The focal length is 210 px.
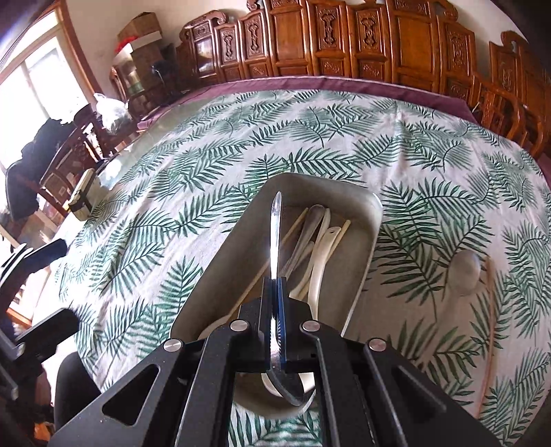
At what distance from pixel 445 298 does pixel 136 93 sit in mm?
2058

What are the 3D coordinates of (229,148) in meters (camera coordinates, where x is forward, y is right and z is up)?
(0.383, -0.087, 0.163)

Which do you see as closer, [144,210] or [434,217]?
[434,217]

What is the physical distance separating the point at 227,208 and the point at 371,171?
0.694 feet

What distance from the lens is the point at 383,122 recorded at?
0.345 m

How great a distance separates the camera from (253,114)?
1.511 feet

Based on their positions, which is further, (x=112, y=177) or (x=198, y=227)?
(x=112, y=177)

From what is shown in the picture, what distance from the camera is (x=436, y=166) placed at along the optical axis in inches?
9.94

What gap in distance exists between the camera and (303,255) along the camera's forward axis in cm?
21.1

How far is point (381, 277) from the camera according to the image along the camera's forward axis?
189mm

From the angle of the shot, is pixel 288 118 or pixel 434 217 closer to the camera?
pixel 434 217

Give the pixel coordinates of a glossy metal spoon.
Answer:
(275, 234)

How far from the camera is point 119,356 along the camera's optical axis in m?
0.186

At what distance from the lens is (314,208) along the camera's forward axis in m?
0.239

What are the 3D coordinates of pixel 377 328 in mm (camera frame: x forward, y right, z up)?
(162, 94, -88)

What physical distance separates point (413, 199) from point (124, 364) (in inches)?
16.93

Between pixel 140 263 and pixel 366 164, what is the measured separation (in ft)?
1.196

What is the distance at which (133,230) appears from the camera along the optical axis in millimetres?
311

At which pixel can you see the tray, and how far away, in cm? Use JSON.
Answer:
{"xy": [373, 209], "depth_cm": 18.5}
